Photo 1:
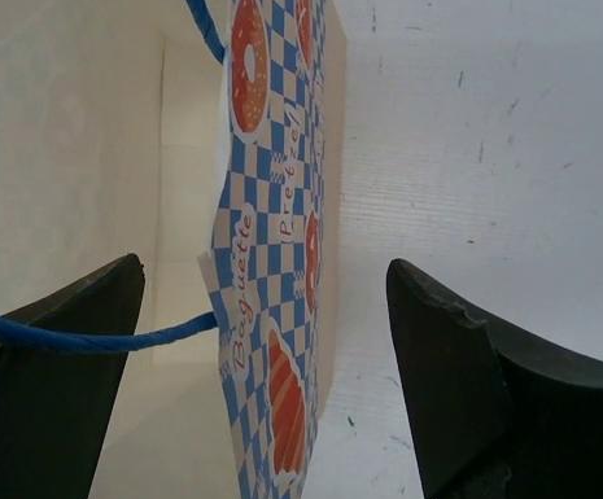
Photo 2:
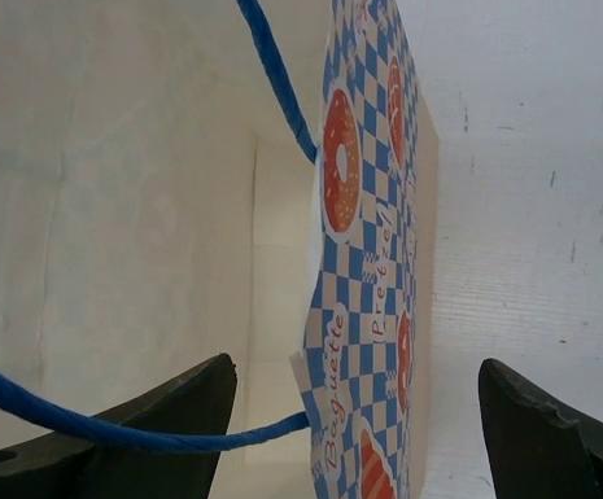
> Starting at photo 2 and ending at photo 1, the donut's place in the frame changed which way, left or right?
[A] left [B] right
A
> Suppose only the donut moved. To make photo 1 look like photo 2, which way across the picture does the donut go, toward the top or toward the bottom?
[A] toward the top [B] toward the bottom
B
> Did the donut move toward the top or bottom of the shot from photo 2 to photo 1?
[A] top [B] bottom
A
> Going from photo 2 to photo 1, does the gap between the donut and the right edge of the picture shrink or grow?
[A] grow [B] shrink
A
